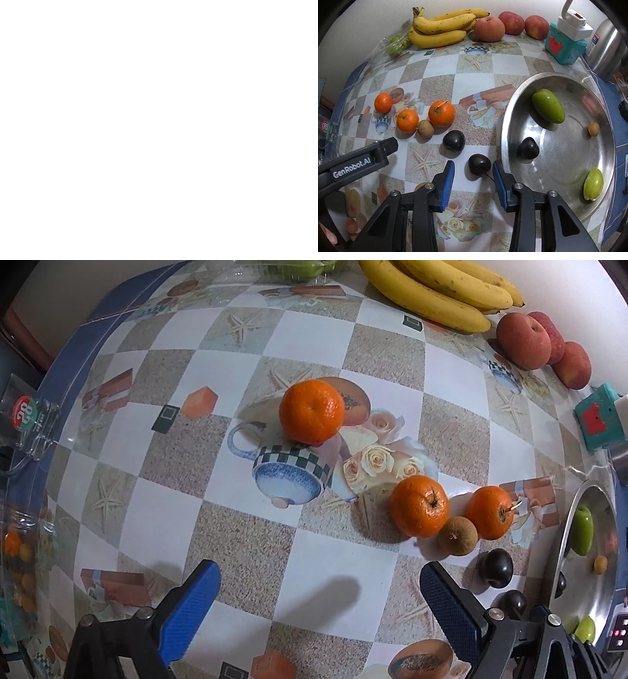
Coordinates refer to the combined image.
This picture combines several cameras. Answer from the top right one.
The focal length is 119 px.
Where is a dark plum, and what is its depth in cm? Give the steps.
Position in the image: (479, 164)
Opposite edges: (478, 176), (484, 155)
Apparent size = √((484 - 478)² + (176 - 155)²) = 22 px
Physical size ≈ 2.5 cm
Depth = focal length × physical size / apparent size = 119 × 2.5 / 22 = 13.5 cm
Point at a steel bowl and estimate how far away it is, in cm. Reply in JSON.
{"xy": [505, 124], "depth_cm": 12.7}
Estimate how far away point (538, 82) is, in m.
0.141
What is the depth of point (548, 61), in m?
0.187
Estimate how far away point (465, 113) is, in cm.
17.0
